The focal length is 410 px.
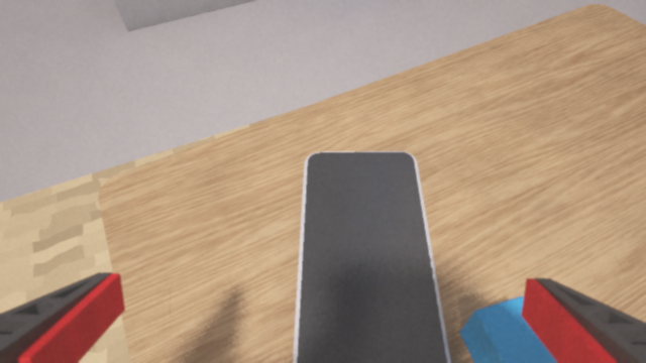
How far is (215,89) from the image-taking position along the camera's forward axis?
144.8cm

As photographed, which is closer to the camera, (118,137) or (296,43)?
(118,137)

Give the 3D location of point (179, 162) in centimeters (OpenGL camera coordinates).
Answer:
(-9.9, 1.3, -28.1)

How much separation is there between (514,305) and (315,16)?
172.6 cm

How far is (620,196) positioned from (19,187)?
143.0 centimetres

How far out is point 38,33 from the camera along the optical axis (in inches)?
67.58

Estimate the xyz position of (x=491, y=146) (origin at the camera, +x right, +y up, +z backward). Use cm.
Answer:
(11.6, 2.4, -28.1)

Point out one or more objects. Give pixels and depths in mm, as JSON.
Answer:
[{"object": "block", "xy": [503, 336], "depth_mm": 172}, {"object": "phone", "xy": [365, 263], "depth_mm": 220}]

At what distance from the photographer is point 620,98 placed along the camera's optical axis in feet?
1.006

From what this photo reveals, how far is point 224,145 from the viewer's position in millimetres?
290

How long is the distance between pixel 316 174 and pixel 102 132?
1.296m

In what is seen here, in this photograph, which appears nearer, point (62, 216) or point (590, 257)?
point (590, 257)

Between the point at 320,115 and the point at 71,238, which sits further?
the point at 320,115

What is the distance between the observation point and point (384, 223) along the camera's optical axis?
235mm

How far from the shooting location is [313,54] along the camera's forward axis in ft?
5.110

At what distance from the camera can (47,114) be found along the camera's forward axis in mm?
1394

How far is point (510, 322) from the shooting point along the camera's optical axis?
0.575 ft

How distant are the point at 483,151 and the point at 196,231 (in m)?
0.195
